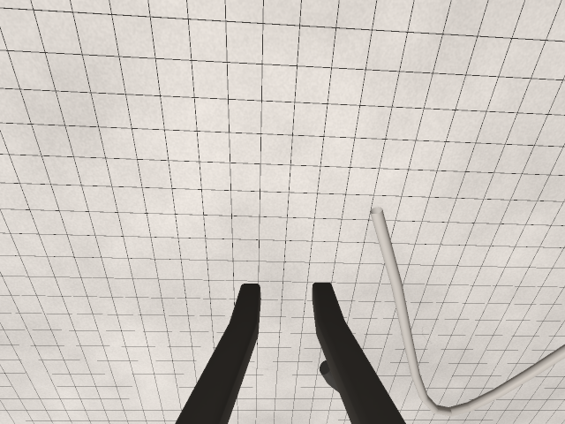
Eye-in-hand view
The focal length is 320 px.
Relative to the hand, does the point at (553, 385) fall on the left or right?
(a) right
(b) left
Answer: a
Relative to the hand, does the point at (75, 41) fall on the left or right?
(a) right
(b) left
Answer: b
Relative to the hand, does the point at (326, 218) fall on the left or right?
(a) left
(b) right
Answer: b
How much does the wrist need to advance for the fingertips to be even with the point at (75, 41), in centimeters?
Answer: 0.8 centimeters
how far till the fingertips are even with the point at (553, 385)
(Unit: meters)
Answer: 0.008 meters
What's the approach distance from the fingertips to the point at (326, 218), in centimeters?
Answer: 0.8 centimeters
